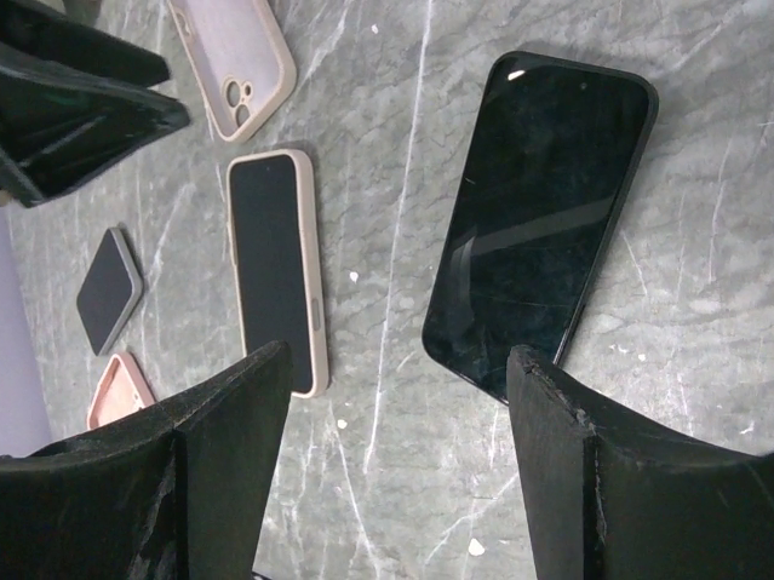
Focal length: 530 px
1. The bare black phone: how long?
Approx. 5.7 inches
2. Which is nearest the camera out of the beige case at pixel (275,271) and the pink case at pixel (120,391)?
The beige case
